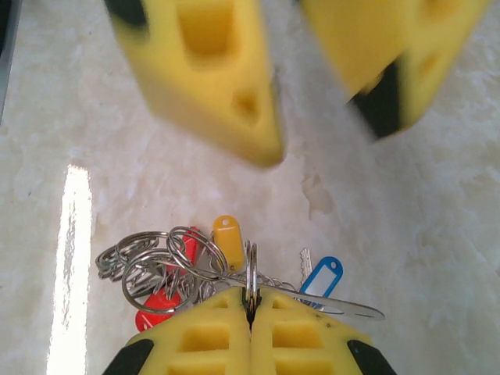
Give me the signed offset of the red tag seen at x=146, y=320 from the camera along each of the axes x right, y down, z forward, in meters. (-0.076, 0.095, 0.223)
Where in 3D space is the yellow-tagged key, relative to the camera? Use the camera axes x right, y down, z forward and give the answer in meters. (-0.019, 0.030, 0.253)
